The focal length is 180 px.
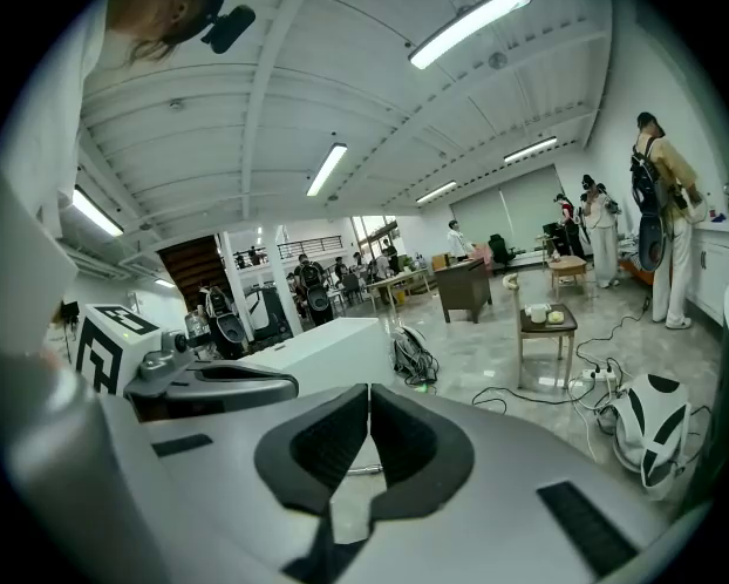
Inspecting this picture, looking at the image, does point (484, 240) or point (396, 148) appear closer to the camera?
point (396, 148)

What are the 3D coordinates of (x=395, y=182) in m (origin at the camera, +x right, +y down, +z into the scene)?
(0.729, -2.623, 3.804)

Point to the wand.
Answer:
[363,468]

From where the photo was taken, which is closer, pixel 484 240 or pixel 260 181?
pixel 260 181

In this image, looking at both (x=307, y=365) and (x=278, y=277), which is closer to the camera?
(x=307, y=365)

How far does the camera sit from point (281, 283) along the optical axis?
3.450 m

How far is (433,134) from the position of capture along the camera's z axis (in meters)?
2.245

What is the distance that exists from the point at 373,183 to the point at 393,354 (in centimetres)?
367.4

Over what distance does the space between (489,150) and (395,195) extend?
2.581 m

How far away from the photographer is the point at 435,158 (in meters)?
3.029

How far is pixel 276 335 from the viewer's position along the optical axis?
3.590 meters

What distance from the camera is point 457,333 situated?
1.928 meters

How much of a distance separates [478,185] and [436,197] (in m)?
1.284

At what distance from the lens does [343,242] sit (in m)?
4.935

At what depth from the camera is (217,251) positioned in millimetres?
3388

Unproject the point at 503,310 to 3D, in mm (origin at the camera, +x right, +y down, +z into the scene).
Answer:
(1927, 248, 2065)

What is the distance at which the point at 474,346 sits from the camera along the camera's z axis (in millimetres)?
1536

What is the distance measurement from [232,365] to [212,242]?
4727mm
